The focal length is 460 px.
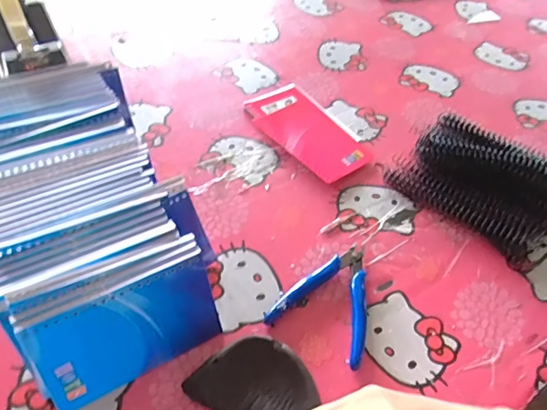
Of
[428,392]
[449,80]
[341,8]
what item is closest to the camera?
[428,392]

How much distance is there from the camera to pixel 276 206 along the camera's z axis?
1.554 feet

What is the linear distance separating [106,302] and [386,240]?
272 mm

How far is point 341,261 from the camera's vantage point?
429 millimetres

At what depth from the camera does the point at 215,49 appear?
664mm

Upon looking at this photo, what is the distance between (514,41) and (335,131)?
16.59 inches

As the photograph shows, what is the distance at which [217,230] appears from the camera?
447 mm

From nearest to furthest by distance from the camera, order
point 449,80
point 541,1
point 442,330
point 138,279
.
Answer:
point 138,279 < point 442,330 < point 449,80 < point 541,1

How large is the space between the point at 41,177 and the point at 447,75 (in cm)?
55.2

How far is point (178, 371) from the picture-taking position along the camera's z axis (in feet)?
1.16

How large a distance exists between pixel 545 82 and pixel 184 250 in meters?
0.60

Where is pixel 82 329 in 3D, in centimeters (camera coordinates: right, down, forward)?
(-13.2, 8.6, 31.3)

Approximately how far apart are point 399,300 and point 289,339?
0.357 ft

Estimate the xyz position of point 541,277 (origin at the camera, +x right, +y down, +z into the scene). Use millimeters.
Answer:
(262, 72, 443)

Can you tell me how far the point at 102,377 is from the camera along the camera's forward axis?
332 millimetres

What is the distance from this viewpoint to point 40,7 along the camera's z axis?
1.742 ft

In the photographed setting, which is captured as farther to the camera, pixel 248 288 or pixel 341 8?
pixel 341 8

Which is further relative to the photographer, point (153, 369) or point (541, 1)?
point (541, 1)

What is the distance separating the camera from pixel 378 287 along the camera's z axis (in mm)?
420

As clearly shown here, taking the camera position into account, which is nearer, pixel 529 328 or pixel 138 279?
pixel 138 279

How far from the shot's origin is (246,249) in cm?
43.6

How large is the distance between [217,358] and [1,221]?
19.2 cm

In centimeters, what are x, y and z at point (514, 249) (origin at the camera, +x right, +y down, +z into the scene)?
(23.6, 4.4, 44.4)
